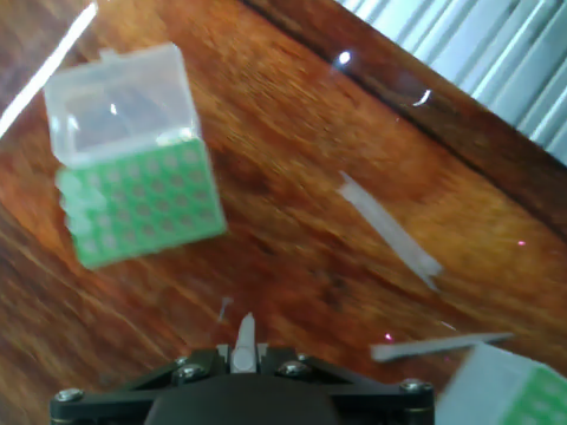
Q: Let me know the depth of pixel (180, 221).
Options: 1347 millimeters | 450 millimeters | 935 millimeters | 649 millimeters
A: 450 millimeters
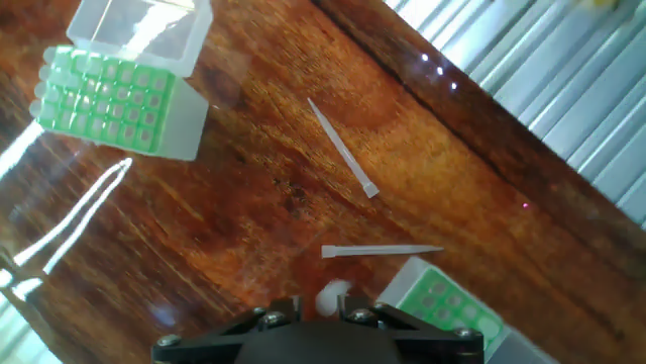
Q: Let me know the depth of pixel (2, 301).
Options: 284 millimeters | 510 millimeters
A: 510 millimeters
